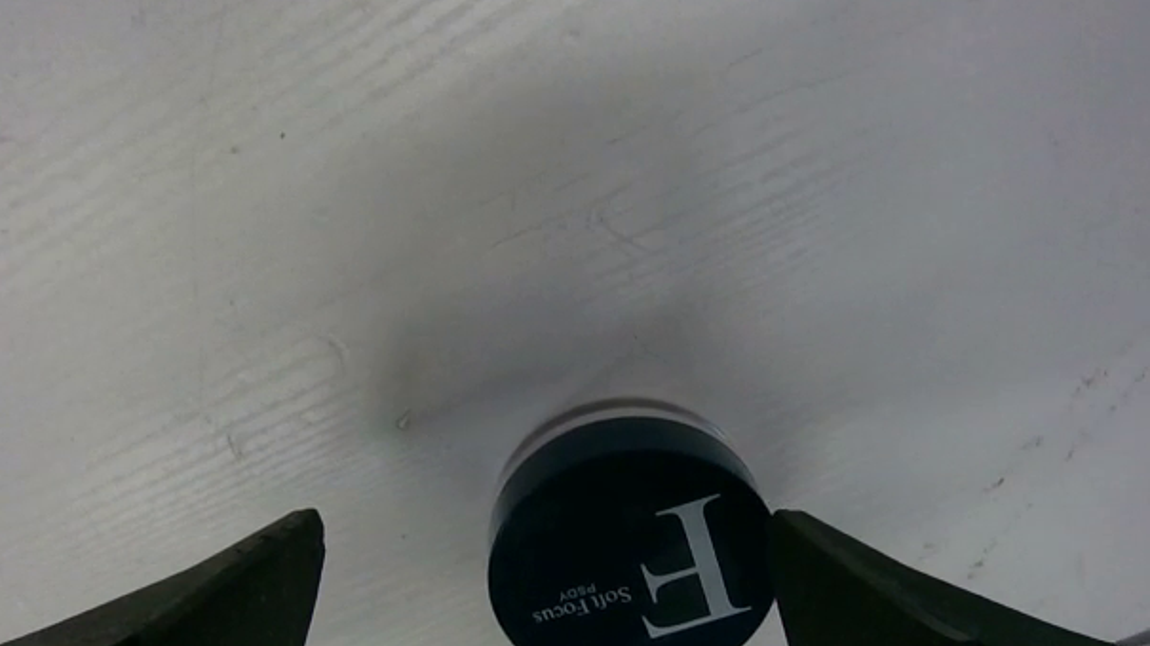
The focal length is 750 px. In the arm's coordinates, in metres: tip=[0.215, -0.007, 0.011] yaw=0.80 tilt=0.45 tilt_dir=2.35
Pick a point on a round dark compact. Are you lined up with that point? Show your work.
Round dark compact: pixel (632, 555)
Going straight down, the gripper lands at: (540, 514)
Offset right in the picture ≈ 0.020 m
Offset up in the picture ≈ -0.010 m
Picture right, in the arm's axes = (cos(yaw), sin(yaw)) = (cos(0.80), sin(0.80)) = (0.697, 0.717)
Picture up, in the arm's axes = (-sin(yaw), cos(yaw)) = (-0.717, 0.697)
Move = offset right * picture right + offset up * picture up = 0.020 * (0.697, 0.717) + (-0.010) * (-0.717, 0.697) = (0.021, 0.007) m
Target = tip + move = (0.215, -0.007) + (0.021, 0.007) = (0.236, 0.000) m
Length of the move = sqrt(0.021^2 + 0.007^2) = 0.022 m
Lined up (within 0.02 m)? 0.022 >= 0.02, so no
